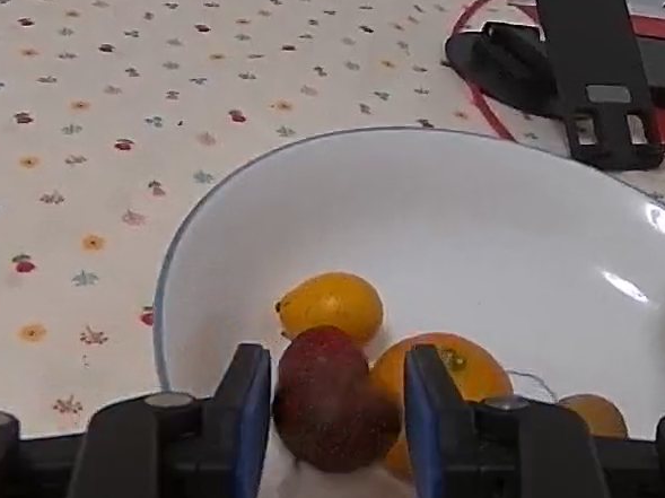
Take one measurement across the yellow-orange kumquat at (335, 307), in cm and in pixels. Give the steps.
Actual size ≈ 3.0 cm
Edges: (277, 300), (383, 313)
Size in the image = √((383 − 277)² + (313 − 300)²) = 107 px
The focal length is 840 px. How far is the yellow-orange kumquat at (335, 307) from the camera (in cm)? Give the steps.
Distance = focal length × actual size ÷ size in the image = 840 × 3.0 ÷ 107 = 23.6 cm
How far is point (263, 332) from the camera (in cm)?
23.2
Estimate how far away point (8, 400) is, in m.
0.208
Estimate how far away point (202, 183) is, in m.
0.311
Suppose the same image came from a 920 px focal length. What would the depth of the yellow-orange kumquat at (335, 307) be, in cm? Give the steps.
Distance = focal length × actual size ÷ size in the image = 920 × 3.0 ÷ 107 = 25.8 cm
